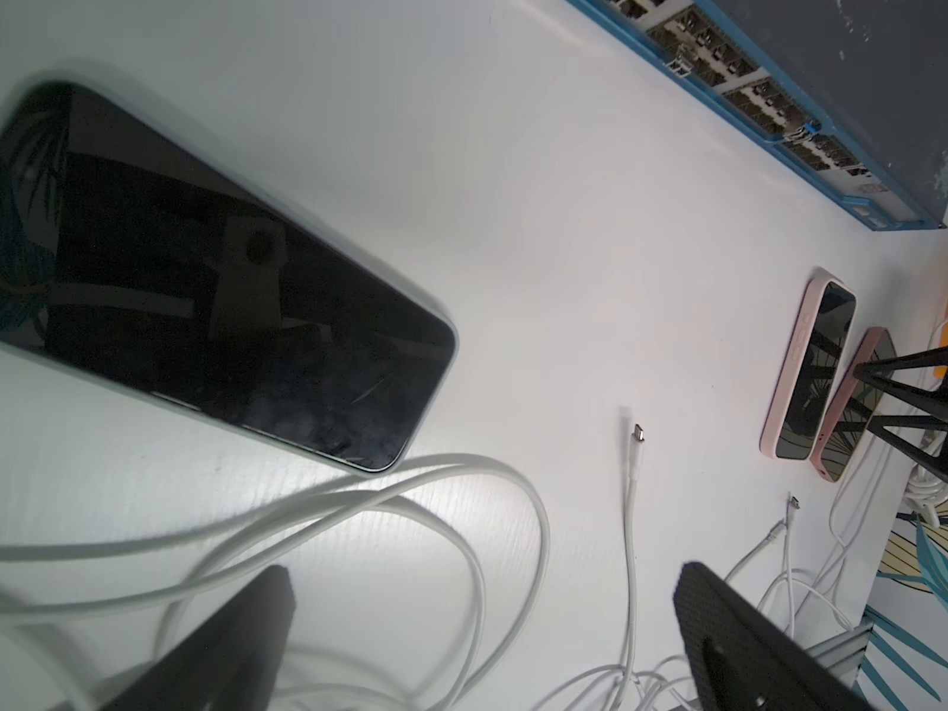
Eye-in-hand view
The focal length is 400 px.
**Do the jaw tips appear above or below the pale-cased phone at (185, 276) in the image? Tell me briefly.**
The jaw tips appear below the pale-cased phone at (185, 276) in the image.

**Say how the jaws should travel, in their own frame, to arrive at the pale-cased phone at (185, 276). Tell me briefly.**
Shift 96 millimetres left, 50 millimetres up and 63 millimetres forward.

